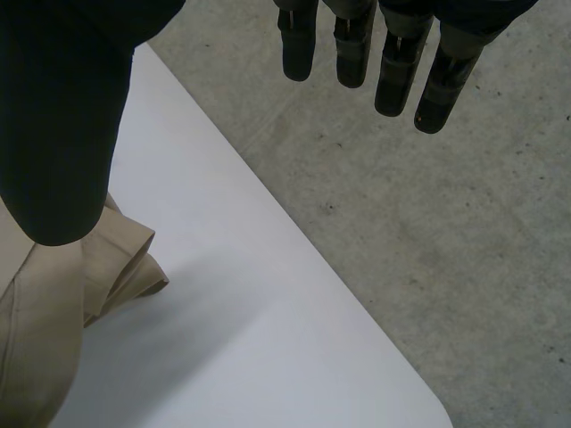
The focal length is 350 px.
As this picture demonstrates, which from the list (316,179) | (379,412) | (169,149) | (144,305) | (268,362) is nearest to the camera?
(144,305)

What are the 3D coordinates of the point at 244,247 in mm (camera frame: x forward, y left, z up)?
(526, 57, -54)

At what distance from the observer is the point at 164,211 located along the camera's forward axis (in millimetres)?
462

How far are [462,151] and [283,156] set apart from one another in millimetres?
319

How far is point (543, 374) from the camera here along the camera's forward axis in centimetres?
57.4

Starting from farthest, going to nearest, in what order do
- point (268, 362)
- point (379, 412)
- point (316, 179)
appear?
point (316, 179) > point (379, 412) > point (268, 362)

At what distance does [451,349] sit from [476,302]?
0.329 feet

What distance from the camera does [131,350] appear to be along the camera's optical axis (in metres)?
0.291

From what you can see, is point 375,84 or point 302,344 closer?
point 302,344

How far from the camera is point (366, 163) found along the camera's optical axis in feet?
2.089

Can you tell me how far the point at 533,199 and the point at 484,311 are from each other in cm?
20.3

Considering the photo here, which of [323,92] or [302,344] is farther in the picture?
[323,92]

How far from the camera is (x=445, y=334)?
625 mm

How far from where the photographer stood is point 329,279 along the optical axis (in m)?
0.649

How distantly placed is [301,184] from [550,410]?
0.571 m

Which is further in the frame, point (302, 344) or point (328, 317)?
point (328, 317)

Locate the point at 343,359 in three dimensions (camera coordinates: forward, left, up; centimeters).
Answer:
(50.3, -8.8, -21.4)

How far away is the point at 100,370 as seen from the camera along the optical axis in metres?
0.263

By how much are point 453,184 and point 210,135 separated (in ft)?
1.498

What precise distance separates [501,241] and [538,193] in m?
0.090

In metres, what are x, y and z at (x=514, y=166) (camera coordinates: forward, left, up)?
(0.546, -0.364, 0.070)

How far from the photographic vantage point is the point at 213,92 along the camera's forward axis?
2.421ft

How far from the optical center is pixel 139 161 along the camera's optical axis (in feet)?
1.615
